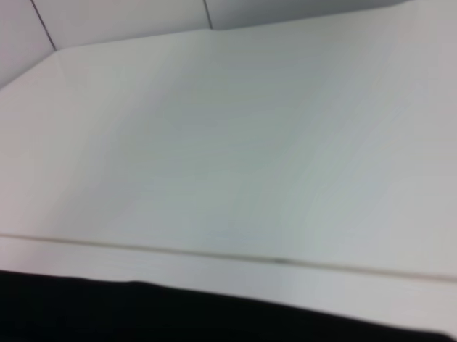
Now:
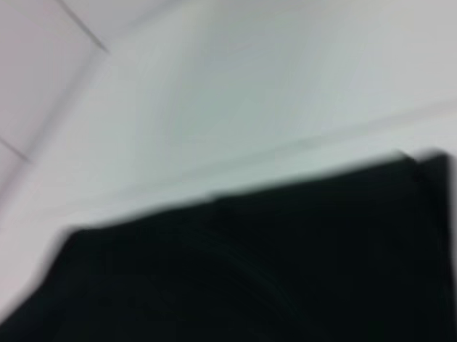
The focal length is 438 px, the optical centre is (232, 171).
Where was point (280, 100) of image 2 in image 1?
[257, 186]
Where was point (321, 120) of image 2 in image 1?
[308, 234]
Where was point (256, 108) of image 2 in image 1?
[226, 186]
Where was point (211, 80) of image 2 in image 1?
[175, 129]
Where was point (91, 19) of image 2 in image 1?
[49, 11]
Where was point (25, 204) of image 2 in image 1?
out of view
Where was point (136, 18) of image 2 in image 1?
[102, 27]
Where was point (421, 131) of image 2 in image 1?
[440, 300]
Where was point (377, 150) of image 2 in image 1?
[381, 306]
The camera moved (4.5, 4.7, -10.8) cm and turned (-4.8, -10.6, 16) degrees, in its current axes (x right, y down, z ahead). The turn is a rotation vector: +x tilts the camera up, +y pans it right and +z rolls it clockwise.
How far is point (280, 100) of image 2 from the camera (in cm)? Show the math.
In image 1: (257, 186)
Lens distortion: small
With the camera's turn undone = (257, 186) rotated by (4.8, 10.6, -16) degrees = (337, 130)
Parallax in x = 337 - 280 = 57 px
Pixels from centre = 337 - 232 = 105 px
Depth = (focal length · move right - pixels from centre · move ahead) / parallax = (438 · 4.5 - 105 · (-10.8)) / 57 = (1971 - (-1134)) / 57 = 3105 / 57 = 54.5 cm
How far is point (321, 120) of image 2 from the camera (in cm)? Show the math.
In image 1: (308, 234)
Lens distortion: small
With the camera's turn undone = (308, 234) rotated by (4.8, 10.6, -16) degrees = (404, 164)
Parallax in x = 404 - 321 = 83 px
Pixels from centre = 404 - 232 = 172 px
Depth = (focal length · move right - pixels from centre · move ahead) / parallax = (438 · 4.5 - 172 · (-10.8)) / 83 = (1971 - (-1857.6)) / 83 = 3828.6 / 83 = 46.1 cm
